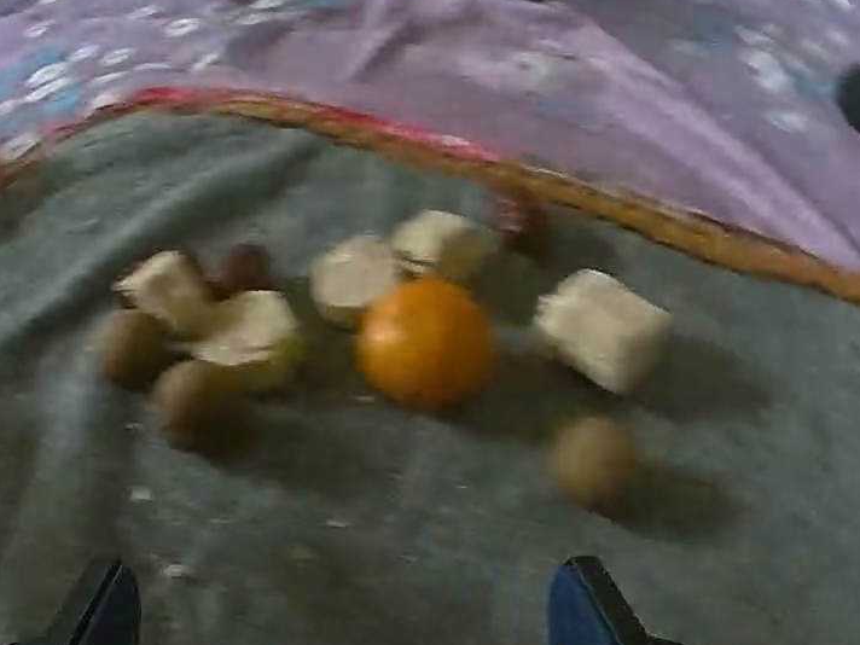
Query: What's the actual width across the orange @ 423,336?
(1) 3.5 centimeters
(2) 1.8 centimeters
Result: 1
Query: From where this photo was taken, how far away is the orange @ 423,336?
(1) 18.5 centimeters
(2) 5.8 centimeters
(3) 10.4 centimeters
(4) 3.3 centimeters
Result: 1
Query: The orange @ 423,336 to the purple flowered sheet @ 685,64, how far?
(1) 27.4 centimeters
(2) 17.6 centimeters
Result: 1
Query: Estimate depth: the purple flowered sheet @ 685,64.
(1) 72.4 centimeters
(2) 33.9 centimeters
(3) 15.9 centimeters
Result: 2
